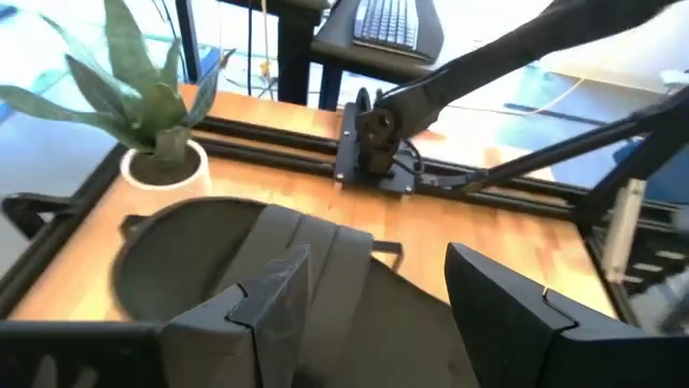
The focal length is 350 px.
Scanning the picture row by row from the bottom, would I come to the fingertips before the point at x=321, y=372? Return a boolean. False
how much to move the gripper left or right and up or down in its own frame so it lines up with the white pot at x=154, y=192 23.4 centimeters left and 7.5 centimeters down
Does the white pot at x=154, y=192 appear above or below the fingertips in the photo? Above
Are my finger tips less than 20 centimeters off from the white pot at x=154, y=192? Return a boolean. False
